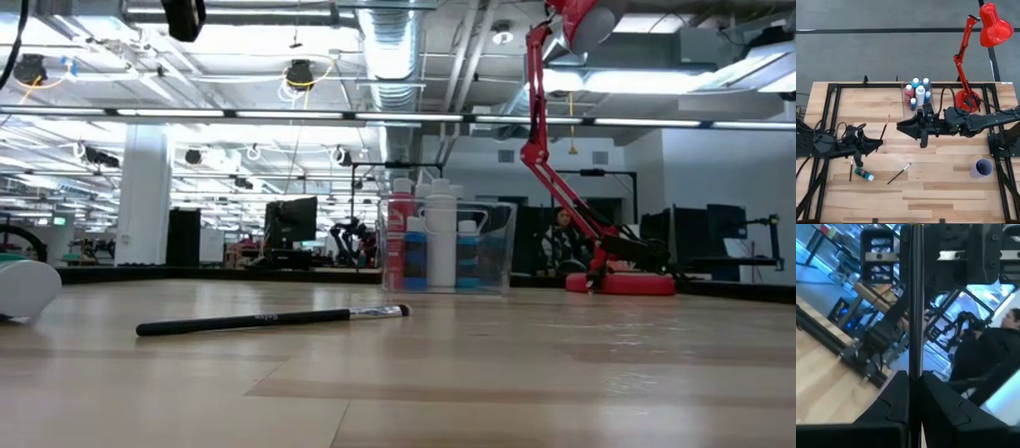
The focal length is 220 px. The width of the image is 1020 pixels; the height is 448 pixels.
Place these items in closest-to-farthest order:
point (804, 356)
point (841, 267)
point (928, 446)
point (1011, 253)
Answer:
point (928, 446) → point (1011, 253) → point (804, 356) → point (841, 267)

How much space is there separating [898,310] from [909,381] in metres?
0.569

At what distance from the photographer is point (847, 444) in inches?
1.36

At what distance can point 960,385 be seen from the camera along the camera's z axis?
26.56 inches

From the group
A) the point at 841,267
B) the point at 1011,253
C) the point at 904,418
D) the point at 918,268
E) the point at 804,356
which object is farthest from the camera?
the point at 841,267

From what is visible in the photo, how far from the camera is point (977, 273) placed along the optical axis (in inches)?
7.95

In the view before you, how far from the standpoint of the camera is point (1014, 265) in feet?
0.756

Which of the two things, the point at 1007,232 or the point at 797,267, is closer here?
the point at 1007,232

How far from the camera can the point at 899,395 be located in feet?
0.251

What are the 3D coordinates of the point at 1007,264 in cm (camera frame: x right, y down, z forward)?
(10.3, -7.4, 22.9)

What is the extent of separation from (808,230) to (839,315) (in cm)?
282.5

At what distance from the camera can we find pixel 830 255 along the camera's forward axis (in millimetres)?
4318

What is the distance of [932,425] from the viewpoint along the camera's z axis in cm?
7.8

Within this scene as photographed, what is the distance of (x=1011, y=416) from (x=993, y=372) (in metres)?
4.207

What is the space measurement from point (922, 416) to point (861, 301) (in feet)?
6.670

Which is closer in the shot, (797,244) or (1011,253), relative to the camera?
(1011,253)

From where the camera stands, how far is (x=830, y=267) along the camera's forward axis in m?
4.362

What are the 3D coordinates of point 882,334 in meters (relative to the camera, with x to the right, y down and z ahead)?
(-0.079, -0.005, 0.660)

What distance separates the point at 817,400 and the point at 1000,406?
4457mm

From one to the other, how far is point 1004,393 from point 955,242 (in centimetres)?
455.9

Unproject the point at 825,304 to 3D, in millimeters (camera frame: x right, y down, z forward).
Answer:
(-1296, -487, 3350)

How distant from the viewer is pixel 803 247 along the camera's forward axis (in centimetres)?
434.2

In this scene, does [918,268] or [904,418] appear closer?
[904,418]
